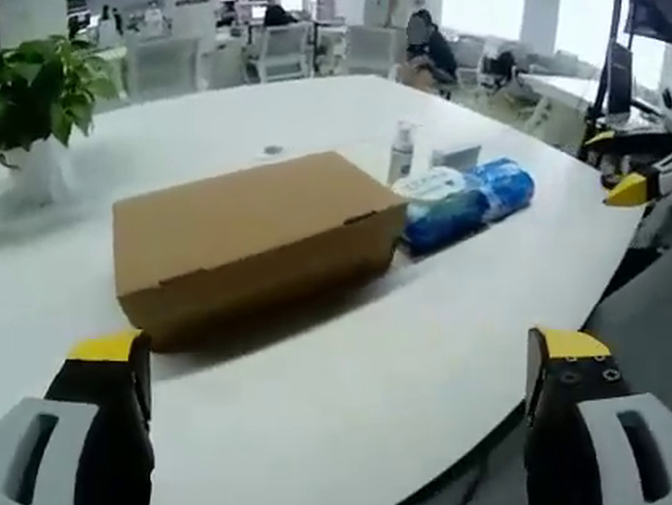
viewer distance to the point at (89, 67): 0.42 m
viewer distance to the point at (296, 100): 0.93 m
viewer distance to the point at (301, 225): 0.31 m
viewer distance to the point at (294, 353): 0.31 m
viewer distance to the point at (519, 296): 0.37 m
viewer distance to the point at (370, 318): 0.35 m
